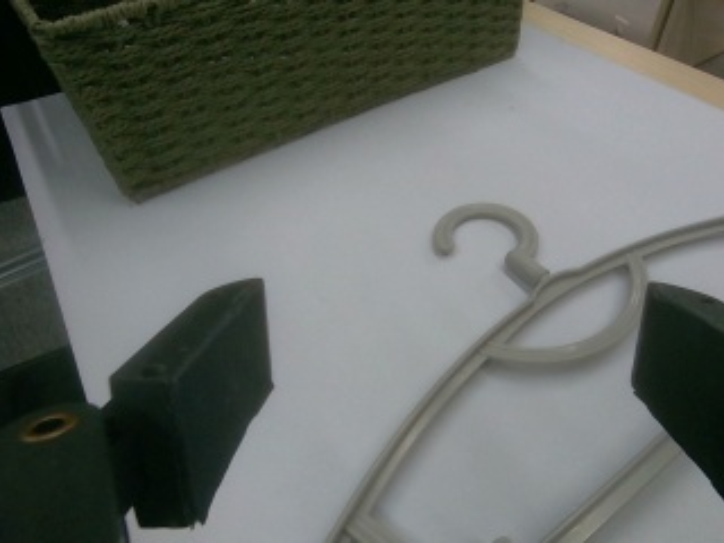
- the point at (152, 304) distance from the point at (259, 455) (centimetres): 11.8
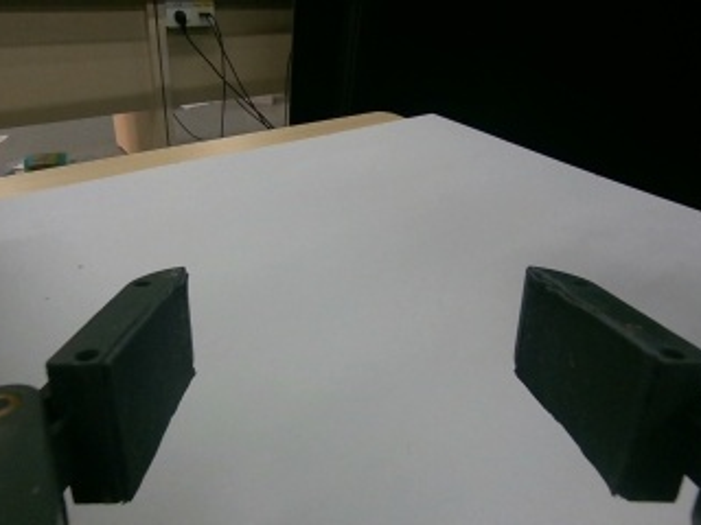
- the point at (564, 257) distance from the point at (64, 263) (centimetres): 38.3
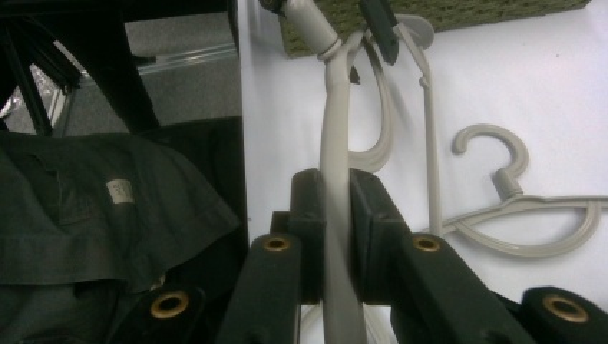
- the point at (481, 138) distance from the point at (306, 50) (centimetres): 21.5
